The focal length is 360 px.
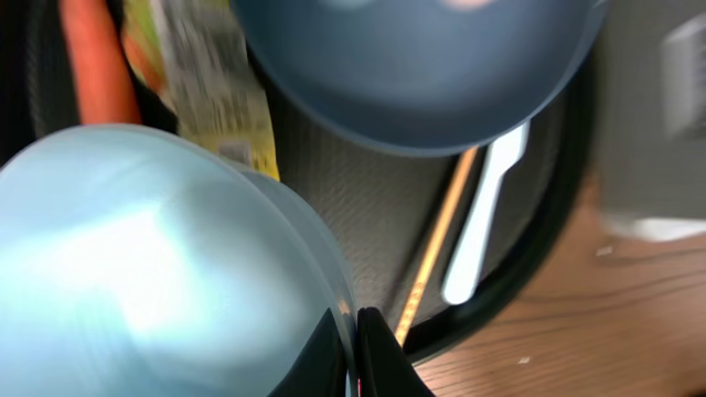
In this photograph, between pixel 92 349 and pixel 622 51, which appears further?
pixel 622 51

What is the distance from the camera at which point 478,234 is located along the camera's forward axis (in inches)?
9.79

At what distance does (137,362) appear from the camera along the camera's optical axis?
117 mm

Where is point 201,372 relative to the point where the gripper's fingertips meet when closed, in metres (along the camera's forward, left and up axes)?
(0.025, 0.051, -0.025)

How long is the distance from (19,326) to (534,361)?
12.23 inches

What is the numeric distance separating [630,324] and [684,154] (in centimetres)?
15.9

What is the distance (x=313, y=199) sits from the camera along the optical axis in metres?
0.231

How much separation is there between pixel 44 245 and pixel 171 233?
0.109ft

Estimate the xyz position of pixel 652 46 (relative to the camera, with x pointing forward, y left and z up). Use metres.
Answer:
(0.211, -0.177, 0.091)

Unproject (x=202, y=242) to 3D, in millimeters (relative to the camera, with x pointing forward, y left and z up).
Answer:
(117, 50, -14)

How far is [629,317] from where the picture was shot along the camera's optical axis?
0.958 feet

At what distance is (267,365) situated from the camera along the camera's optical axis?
0.119 metres

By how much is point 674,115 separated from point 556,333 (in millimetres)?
174

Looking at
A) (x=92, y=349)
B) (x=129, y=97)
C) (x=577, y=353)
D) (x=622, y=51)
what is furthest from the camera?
(x=577, y=353)

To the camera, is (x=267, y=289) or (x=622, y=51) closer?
(x=267, y=289)

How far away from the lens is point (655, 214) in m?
0.230

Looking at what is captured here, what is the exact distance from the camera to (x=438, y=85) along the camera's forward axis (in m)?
0.232

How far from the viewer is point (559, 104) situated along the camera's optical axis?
0.825ft

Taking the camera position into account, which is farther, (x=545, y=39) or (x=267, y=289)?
(x=545, y=39)

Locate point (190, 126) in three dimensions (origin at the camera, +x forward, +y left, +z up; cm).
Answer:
(17.8, 8.2, 3.6)

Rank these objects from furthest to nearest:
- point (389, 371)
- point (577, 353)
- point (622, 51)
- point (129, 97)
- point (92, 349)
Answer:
point (577, 353) > point (622, 51) > point (129, 97) > point (92, 349) > point (389, 371)

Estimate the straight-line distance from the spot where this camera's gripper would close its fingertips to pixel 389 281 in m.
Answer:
0.154

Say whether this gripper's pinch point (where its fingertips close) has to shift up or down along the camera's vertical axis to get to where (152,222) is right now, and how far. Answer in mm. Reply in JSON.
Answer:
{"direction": "up", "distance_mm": 26}

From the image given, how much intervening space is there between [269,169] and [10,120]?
0.139 meters

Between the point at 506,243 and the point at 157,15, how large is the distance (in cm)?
25.1

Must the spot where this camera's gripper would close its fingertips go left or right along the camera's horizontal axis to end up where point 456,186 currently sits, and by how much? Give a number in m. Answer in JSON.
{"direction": "right", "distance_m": 0.069}

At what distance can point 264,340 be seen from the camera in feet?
0.390
